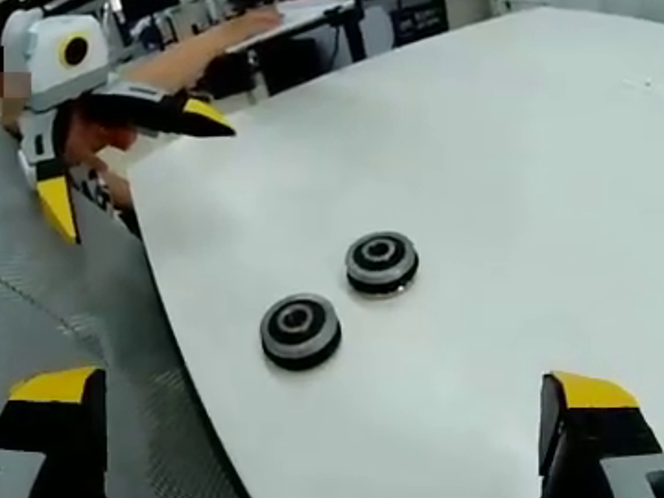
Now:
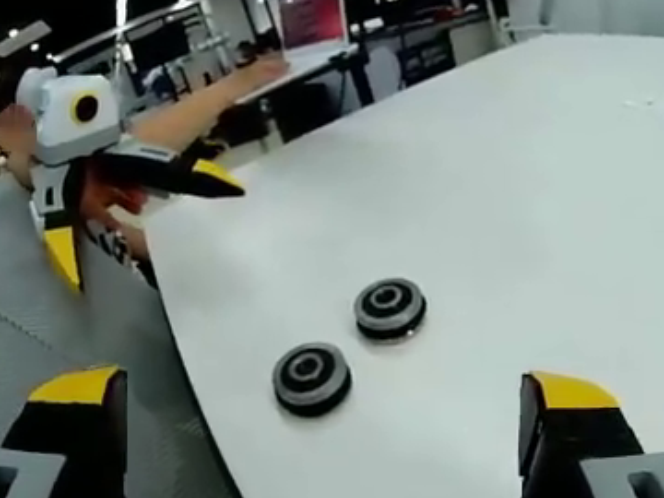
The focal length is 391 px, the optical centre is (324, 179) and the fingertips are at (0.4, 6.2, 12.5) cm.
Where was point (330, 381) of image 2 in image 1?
[320, 335]
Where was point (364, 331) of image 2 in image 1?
[354, 283]
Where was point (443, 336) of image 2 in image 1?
[436, 295]
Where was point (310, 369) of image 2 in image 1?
[299, 321]
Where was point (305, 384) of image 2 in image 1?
[293, 336]
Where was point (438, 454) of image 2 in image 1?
[431, 417]
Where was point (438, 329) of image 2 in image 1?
[430, 287]
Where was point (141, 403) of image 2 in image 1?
[119, 359]
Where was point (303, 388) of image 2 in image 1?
[291, 340]
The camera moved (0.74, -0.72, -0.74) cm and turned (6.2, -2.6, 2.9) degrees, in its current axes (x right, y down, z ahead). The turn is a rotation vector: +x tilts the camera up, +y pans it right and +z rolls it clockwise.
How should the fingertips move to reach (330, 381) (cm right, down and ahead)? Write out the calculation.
Match in image 1: (320, 335)
Lens distortion: noticeable, but triangulation still works here
Without the rotation = (320, 335) rotated by (-6.2, 2.6, -2.9) degrees = (347, 386)
Shift in x = 347 − 330 = 17 px
Pixels from centre = 347 − 324 = 23 px
Depth = (focal length × move right − pixels from centre × move ahead) ÷ shift = (391 × 0.74 − 23 × (-0.74)) ÷ 17 = (289.34 − (-17.02)) ÷ 17 = 306.36 ÷ 17 = 18.0 cm
Right of the camera ≈ 0.3 cm
Down from the camera ≈ 10.3 cm
From the fingertips = (right, down, depth) − fingertips = (0.3, 10.3, 18.0) − (0.4, 6.2, 12.5) = (-0.1, 4.1, 5.5) cm
If I closed now, would that point be between the fingertips? no
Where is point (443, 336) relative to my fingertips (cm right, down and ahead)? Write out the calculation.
Match in image 1: (436, 295)
Lens distortion: too large to triangulate
Depth ≈ 20.3 cm
Right of the camera ≈ 6.8 cm
Down from the camera ≈ 9.0 cm
From the fingertips = (right, down, depth) − fingertips = (6.8, 9.0, 20.3) − (0.4, 6.2, 12.5) = (6.4, 2.8, 7.8) cm
If I closed now, would that point be between the fingertips? no
